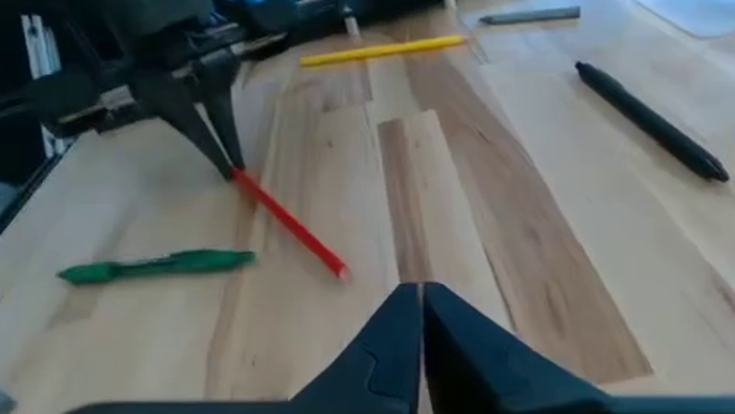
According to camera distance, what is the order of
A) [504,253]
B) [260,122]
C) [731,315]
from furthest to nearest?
1. [260,122]
2. [504,253]
3. [731,315]

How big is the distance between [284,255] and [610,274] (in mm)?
167

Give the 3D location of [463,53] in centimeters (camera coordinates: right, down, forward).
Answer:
(8.2, -13.0, 40.2)

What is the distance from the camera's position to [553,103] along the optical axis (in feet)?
1.022

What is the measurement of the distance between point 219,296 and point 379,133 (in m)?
0.158

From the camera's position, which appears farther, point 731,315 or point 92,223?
point 92,223

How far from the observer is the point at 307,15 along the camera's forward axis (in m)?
0.524

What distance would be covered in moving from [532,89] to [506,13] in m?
0.136

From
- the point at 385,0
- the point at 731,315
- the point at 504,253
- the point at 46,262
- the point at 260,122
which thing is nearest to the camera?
the point at 731,315

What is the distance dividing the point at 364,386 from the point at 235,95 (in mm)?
445

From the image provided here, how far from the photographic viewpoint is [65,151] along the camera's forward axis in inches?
18.78

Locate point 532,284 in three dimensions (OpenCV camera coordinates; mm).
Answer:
(74, 35, 209)

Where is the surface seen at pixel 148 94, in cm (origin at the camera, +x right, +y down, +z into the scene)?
(-13.6, -7.0, 29.9)

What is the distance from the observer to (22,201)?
41.6 centimetres

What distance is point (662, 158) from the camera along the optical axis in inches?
9.67

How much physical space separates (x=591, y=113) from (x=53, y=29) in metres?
0.528

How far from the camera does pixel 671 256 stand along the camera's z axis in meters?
0.200

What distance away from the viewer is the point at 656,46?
0.329 metres

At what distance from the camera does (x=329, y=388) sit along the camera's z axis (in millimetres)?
60

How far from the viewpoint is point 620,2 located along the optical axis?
397 mm

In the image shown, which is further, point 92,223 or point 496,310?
point 92,223

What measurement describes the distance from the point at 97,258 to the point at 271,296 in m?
0.149

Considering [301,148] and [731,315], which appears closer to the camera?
[731,315]
